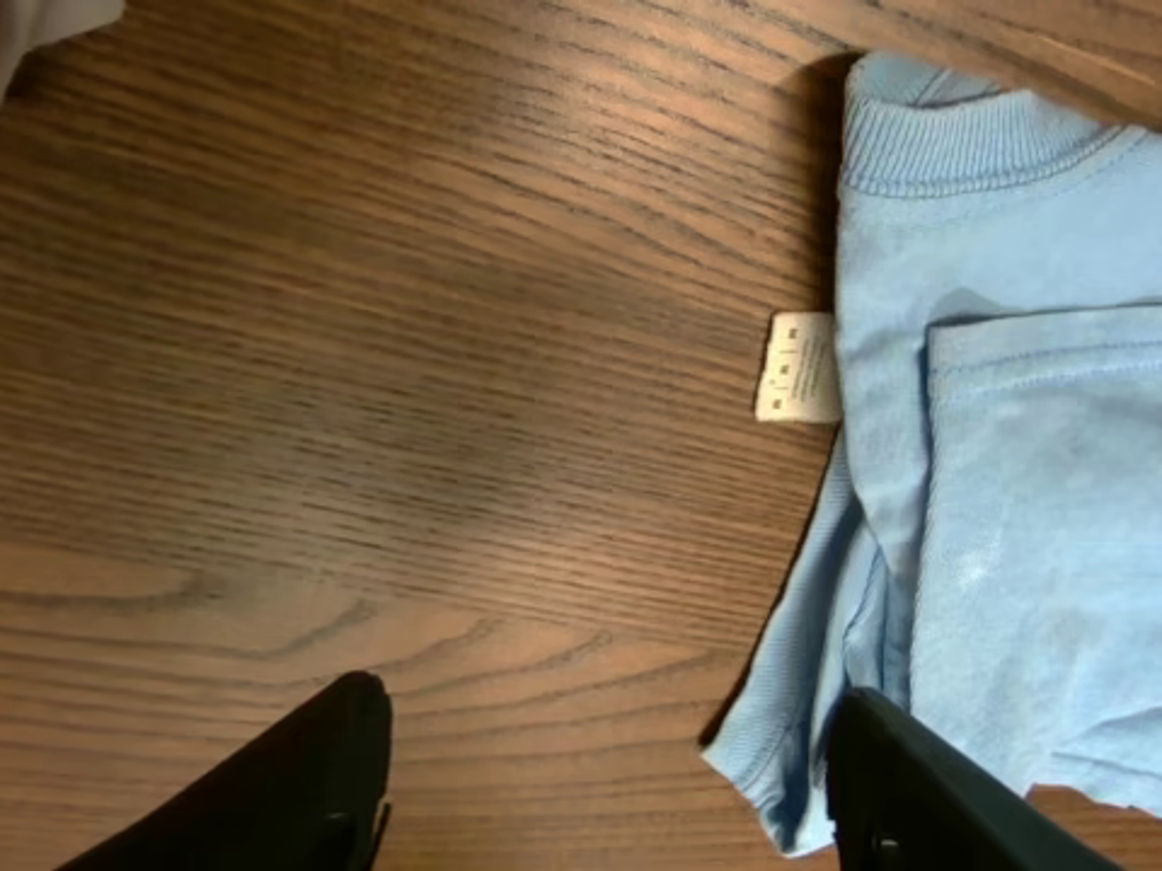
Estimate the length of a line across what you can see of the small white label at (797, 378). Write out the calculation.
Actual size ≈ 2.7 cm
Endpoints: (797, 313), (797, 422)
Size in pixels = 422 - 313 = 109 px
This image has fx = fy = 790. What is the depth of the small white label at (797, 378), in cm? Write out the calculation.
Depth = focal length * actual size / size in pixels = 790 * 2.7 / 109 = 19.6 cm
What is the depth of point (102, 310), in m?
0.156
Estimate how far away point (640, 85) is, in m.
0.153
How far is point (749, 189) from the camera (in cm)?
16.5
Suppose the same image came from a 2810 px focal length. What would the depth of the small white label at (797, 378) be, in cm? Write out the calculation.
Depth = focal length * actual size / size in pixels = 2810 * 2.7 / 109 = 69.6 cm
